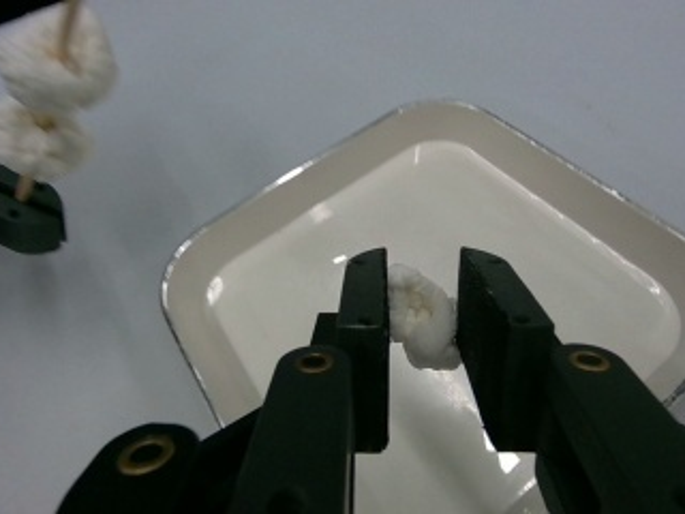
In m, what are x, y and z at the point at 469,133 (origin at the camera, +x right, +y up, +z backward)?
(0.056, 0.054, -0.201)

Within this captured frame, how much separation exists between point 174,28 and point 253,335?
0.27 metres

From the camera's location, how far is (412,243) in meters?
0.18

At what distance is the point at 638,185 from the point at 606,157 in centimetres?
1.9

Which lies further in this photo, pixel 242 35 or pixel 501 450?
pixel 242 35

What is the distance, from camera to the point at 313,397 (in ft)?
0.20

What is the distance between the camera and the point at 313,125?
24.5cm

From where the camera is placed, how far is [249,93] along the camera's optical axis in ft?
0.91

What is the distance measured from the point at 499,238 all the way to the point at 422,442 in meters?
0.08

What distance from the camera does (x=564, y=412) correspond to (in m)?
0.06

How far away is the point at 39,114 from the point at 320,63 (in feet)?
0.57

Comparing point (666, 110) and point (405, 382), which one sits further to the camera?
point (666, 110)

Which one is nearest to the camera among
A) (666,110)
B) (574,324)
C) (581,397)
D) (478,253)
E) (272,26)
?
(581,397)

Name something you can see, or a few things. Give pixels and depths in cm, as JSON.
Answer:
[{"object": "tray", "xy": [617, 258], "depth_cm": 15.8}, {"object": "single marshmallow", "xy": [422, 315], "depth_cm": 9.6}]

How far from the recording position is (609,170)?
0.18 metres

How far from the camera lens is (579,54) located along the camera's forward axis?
9.12 inches

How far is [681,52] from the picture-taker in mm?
215

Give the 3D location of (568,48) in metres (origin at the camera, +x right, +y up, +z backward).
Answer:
(0.120, 0.111, -0.237)
